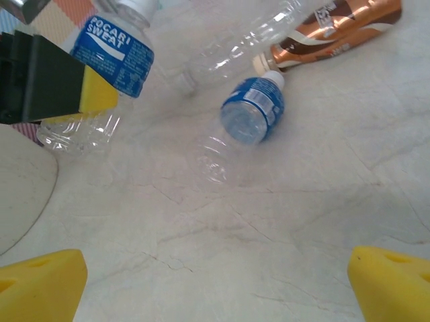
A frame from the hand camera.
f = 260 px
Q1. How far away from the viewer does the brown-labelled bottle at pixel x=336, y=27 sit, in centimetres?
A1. 28.7 cm

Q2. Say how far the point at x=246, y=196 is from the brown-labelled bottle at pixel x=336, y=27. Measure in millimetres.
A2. 211 mm

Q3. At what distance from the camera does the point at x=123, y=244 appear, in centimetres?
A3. 32.7 cm

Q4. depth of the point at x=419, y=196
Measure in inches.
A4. 8.3 in

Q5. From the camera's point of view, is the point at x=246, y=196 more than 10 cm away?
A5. Yes

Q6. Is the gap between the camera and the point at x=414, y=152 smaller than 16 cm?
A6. No

